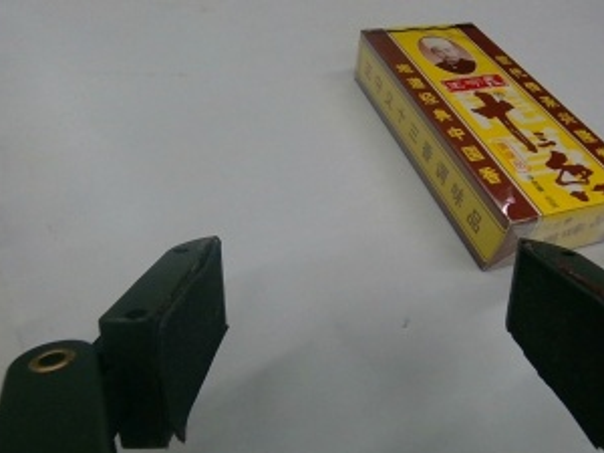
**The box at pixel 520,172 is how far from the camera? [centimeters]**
about 13.9 centimeters

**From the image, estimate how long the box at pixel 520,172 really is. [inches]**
about 4.8 inches

